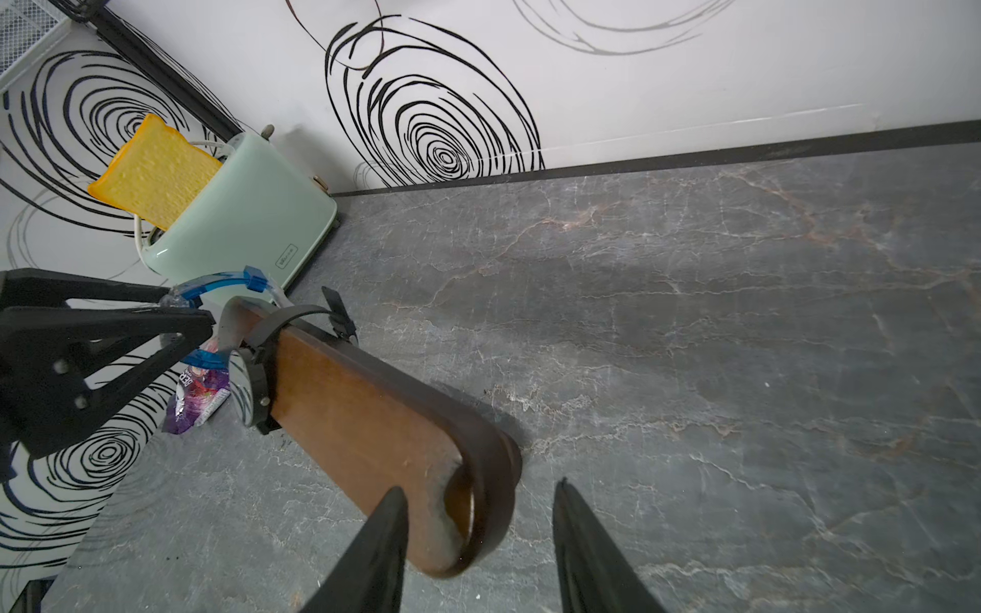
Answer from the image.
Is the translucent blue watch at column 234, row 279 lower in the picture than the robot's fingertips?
No.
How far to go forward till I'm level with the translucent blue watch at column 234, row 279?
~15.8cm.
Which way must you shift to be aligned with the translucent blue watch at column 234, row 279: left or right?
Left.
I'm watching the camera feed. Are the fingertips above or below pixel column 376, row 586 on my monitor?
Above.
